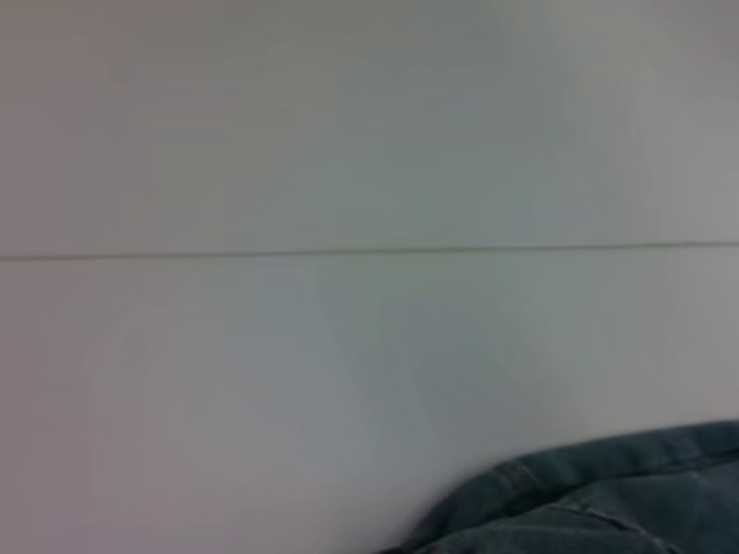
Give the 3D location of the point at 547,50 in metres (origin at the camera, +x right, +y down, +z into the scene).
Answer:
(0.162, -0.201, 0.619)

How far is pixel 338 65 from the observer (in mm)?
510

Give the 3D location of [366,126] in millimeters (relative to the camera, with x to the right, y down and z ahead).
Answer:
(3, -101, 460)

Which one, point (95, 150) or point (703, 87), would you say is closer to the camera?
point (95, 150)

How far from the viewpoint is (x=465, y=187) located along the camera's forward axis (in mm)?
436

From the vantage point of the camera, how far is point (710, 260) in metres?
0.44

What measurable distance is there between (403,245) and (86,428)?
7.39 inches

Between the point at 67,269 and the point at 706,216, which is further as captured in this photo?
the point at 706,216

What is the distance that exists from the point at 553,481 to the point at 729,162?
36.8 centimetres

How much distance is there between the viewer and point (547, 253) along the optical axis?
408mm

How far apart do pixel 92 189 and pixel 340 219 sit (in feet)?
0.42

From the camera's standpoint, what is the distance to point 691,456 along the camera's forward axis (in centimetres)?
32.4

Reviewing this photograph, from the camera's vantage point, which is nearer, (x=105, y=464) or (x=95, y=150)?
(x=105, y=464)

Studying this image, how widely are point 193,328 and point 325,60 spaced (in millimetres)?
274

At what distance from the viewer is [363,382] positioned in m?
0.31

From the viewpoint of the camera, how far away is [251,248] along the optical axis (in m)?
0.35

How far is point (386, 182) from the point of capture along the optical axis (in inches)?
16.54
